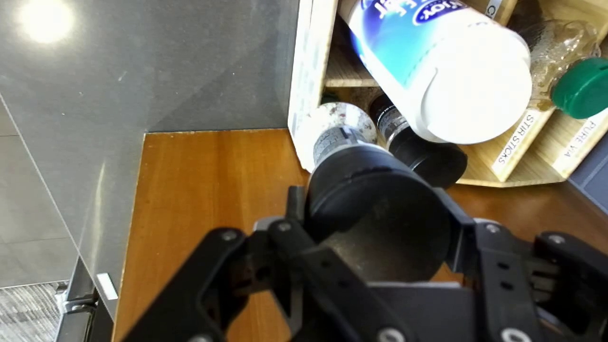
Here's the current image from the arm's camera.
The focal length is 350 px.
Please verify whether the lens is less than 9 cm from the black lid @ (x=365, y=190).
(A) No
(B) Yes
(A)

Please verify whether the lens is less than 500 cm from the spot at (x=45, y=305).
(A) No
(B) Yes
(B)

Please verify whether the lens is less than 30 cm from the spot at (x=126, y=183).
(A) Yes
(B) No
(B)

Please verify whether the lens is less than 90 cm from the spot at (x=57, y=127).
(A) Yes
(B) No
(A)

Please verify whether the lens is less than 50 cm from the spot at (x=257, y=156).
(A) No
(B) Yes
(B)

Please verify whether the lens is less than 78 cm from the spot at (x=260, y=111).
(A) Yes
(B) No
(A)

